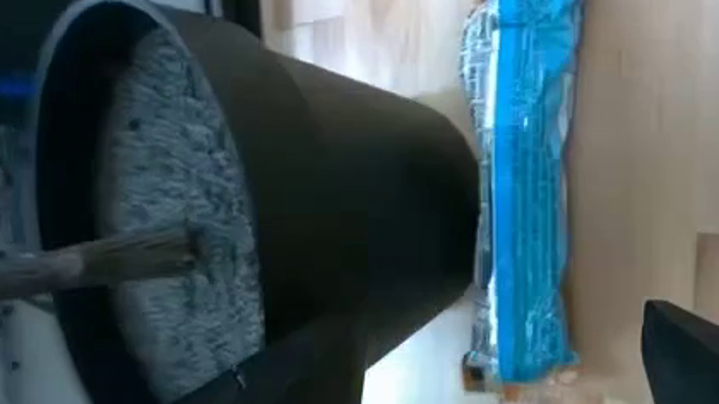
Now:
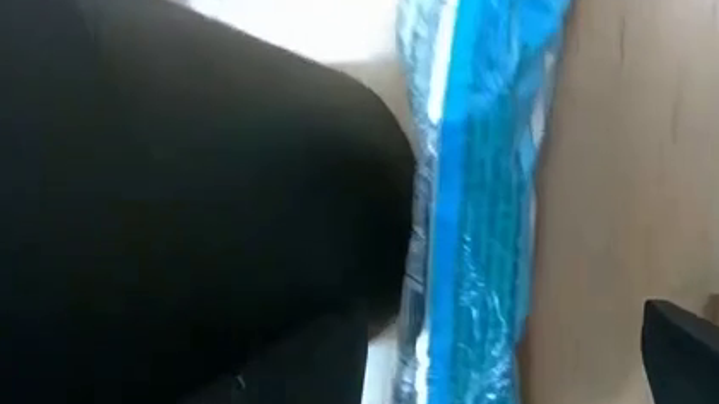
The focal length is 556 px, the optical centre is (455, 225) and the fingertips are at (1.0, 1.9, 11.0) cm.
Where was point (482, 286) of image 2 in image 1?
[531, 240]
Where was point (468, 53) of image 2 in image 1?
[509, 79]
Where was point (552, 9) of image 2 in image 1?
[565, 44]
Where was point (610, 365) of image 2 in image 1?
[632, 297]
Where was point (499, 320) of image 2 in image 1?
[545, 265]
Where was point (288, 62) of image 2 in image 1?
[386, 99]
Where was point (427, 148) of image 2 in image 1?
[485, 146]
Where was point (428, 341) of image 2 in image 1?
[496, 286]
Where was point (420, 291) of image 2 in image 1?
[488, 249]
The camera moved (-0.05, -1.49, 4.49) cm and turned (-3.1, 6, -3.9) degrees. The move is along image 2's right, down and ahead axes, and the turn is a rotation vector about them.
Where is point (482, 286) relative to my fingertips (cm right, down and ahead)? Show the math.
Same point in image 1: (531, 240)
Lens distortion: small
Corrected for the turn = (531, 240) rotated by (3.1, -6, 3.9) degrees = (472, 213)
Disparity in y = 213 - 286 = -73 px
Pixels from centre = 213 - 225 = -12 px
Depth = (focal length × move down - pixels from centre × move ahead) / disparity = (556 × (-1.49) - (-12) × 4.49) / (-73) = (-828.44 - (-53.88)) / (-73) = -774.56 / (-73) = 10.6 cm
Right of the camera = (x - centre x) × depth / focal length = (482 - 455) × 10.6 / 556 = 0.5 cm
Down from the camera = (y - centre y) × depth / focal length = (286 - 225) × 10.6 / 556 = 1.2 cm
From the fingertips = (right, down, depth) - fingertips = (0.5, 1.2, 10.6) - (1.0, 1.9, 11.0) = (-0.5, -0.7, -0.4) cm
If I closed now, would that point be between the fingertips? yes
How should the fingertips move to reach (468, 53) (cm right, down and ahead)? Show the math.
Same point in image 1: (509, 79)
Lens distortion: small
Corrected for the turn = (509, 79) rotated by (3.1, -6, 3.9) degrees = (462, 49)
Disparity in x = 462 - 468 = -6 px, too small to triangulate
Depth ≈ 9.9 cm
Right of the camera = (x - centre x) × depth / focal length = (468 - 455) × 9.9 / 556 = 0.2 cm
Down from the camera = (y - centre y) × depth / focal length = (53 - 225) × 9.9 / 556 = -3.1 cm
From the fingertips = (right, down, depth) - fingertips = (0.2, -3.1, 9.9) - (1.0, 1.9, 11.0) = (-0.8, -5.0, -1.1) cm
If I closed now, would that point be between the fingertips? no
